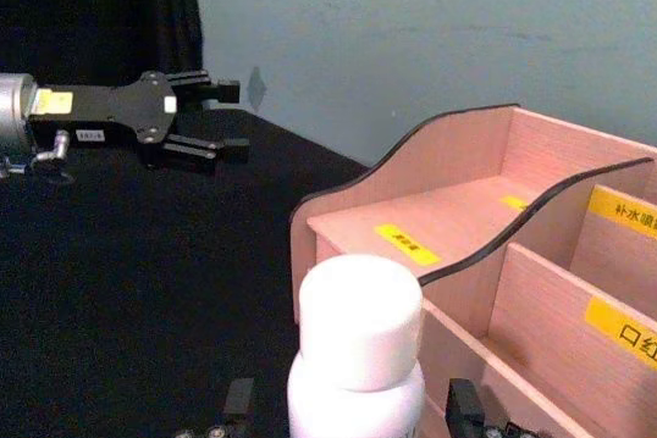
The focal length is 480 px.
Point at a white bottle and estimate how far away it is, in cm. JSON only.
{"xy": [354, 378], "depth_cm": 13.2}
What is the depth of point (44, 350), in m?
0.317
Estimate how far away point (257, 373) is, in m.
0.304
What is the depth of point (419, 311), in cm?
13.1
